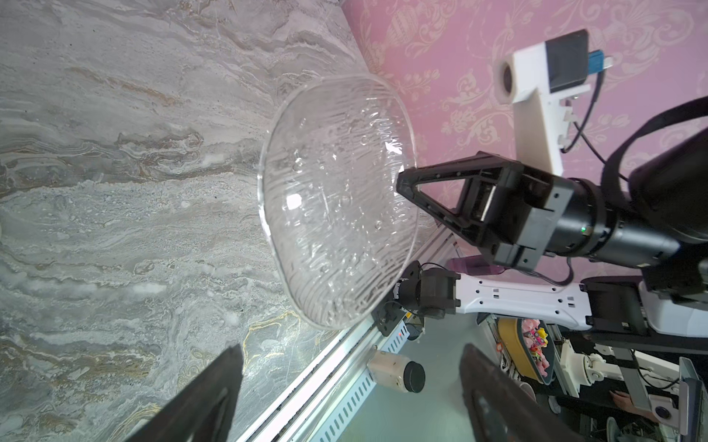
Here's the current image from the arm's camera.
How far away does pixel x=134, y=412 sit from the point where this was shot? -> 28.9 cm
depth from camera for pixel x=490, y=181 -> 18.6 cm
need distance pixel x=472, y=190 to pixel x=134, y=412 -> 43.2 cm
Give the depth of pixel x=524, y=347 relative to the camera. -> 78.8 cm
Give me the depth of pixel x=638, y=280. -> 36.9 cm
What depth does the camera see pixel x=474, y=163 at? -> 19.3 cm
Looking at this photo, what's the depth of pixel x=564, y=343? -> 111.0 cm
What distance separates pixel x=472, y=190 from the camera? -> 20.2 cm
